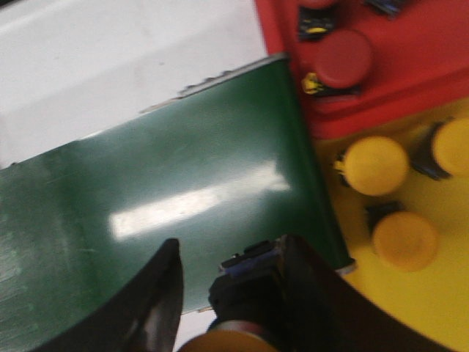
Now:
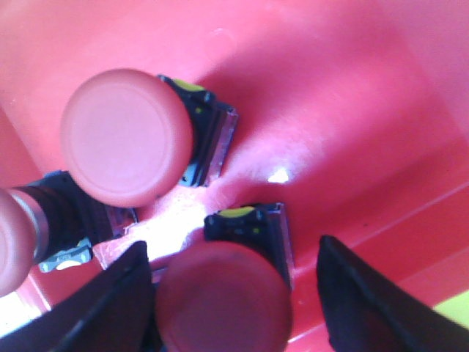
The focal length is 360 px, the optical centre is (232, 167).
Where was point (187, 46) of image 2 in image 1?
out of view
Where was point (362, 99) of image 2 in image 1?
out of view
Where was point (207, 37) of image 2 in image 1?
out of view
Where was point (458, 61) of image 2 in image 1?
out of view
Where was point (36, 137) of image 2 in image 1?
out of view
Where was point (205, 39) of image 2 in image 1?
out of view
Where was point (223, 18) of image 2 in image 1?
out of view
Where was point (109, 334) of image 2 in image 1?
on the gripper
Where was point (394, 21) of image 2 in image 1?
out of view
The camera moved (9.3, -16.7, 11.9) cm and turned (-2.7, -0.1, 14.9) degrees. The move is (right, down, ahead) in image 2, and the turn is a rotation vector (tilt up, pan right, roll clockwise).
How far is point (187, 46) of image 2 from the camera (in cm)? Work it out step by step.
Match in image 1: out of view, so can't triangulate
Estimated depth: about 17.0 cm
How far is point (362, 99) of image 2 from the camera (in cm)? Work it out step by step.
Match in image 1: out of view, so can't triangulate
Estimated depth: about 15.7 cm
